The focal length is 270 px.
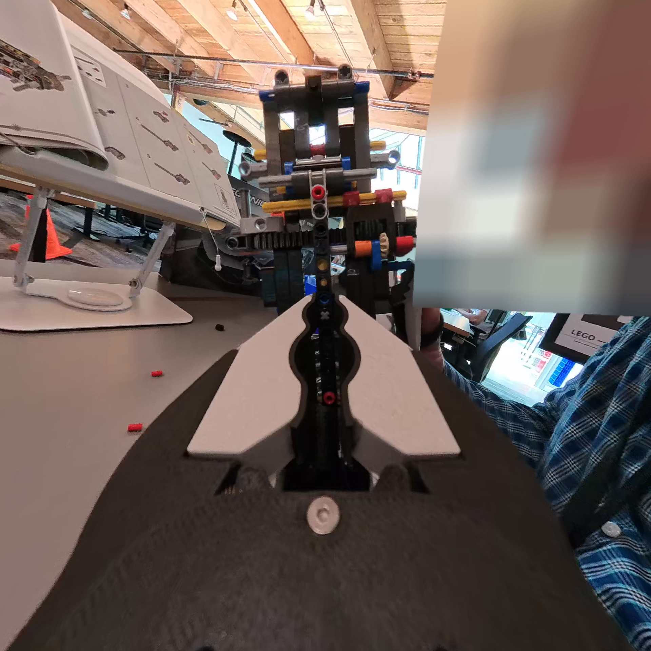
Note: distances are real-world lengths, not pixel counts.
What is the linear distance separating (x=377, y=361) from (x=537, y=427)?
0.35 meters

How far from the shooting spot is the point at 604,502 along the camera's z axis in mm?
211

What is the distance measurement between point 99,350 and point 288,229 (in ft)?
0.96

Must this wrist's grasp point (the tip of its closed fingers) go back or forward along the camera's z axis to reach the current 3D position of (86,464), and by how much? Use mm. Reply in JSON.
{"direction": "forward", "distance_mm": 36}

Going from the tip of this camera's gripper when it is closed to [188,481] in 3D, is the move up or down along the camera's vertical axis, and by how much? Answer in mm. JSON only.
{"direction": "down", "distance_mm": 48}

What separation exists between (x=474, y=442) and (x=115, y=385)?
0.31 meters

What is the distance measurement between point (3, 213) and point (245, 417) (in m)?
5.11

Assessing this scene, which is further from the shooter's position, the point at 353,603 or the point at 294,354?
the point at 294,354

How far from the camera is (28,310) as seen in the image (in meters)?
0.32

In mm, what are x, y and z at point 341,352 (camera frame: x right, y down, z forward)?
(6, 10, 107)

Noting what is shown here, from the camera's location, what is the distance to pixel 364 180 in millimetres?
141

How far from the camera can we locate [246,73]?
16.370ft

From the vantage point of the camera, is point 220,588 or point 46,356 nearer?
point 220,588

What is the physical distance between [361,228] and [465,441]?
107 mm

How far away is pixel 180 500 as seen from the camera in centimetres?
5.5

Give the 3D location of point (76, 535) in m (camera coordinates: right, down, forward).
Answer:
(-0.138, 0.116, 0.151)

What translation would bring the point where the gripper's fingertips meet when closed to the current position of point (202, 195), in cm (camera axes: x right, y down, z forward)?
(-20.2, -19.8, 29.5)

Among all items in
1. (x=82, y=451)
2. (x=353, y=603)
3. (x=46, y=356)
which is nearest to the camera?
(x=353, y=603)

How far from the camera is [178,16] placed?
14.275 ft

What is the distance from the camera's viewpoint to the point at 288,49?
3.71m

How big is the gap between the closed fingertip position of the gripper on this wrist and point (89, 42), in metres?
0.55

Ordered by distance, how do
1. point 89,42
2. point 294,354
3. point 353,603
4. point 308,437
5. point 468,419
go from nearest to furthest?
point 353,603
point 468,419
point 294,354
point 308,437
point 89,42

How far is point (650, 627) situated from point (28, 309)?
58.3 cm

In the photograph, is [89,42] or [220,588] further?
[89,42]

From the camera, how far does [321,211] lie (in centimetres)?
13.0

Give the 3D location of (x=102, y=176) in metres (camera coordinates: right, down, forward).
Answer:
(-0.248, -0.166, 0.304)

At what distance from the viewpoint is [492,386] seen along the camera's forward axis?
3.48 meters
